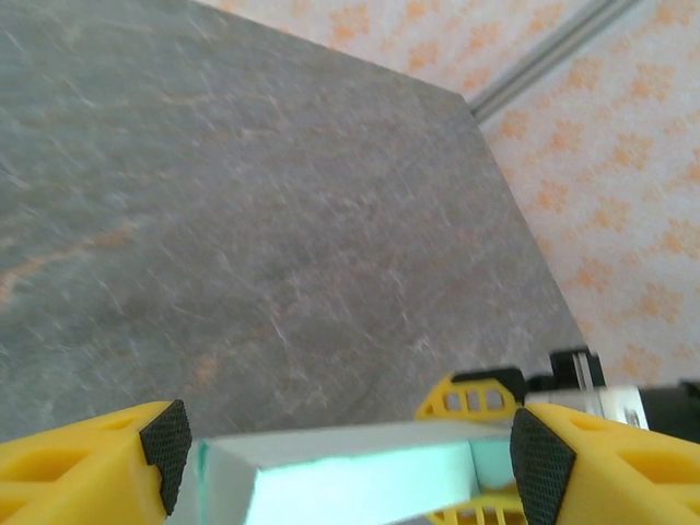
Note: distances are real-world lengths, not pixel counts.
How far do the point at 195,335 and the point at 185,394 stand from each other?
3.7cm

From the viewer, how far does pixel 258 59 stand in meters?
0.429

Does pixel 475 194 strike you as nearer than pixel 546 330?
No

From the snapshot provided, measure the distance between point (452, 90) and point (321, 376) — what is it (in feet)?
1.897

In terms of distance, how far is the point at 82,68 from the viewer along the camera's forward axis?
30.1 centimetres

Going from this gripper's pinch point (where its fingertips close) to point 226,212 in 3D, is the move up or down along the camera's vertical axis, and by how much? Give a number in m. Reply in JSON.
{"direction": "up", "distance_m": 0.073}

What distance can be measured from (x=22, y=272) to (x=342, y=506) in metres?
0.202

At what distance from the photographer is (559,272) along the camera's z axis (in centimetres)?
69.4

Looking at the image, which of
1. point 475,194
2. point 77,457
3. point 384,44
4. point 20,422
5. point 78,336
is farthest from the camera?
point 475,194

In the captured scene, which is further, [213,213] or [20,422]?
[213,213]

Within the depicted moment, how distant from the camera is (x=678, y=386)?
20.7 centimetres

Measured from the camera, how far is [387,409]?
1.118 feet

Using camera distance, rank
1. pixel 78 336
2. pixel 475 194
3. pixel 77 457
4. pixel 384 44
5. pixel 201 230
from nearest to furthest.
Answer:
pixel 77 457 < pixel 78 336 < pixel 201 230 < pixel 384 44 < pixel 475 194

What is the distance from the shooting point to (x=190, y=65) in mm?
367

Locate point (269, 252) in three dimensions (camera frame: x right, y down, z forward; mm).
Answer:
(-58, -9, 335)

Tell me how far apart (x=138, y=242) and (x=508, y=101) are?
67.4 cm

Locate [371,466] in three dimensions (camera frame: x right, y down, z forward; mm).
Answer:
(11, 86, 182)

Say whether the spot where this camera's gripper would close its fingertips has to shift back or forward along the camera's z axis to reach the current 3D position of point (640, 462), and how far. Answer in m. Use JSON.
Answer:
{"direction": "back", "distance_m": 0.023}

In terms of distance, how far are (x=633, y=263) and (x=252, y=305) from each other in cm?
57.5

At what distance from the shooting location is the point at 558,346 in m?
0.565

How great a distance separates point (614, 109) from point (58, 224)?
2.321 ft

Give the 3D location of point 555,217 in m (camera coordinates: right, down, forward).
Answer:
(0.342, -0.075, 0.696)

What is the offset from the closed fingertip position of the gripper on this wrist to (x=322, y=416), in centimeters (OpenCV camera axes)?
(-1.7, 7.3, 20.9)

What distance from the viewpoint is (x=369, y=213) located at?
1.422 feet

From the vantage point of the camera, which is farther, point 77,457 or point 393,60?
point 393,60

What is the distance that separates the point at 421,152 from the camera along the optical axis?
0.557m

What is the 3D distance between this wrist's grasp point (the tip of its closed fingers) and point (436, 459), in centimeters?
13.5
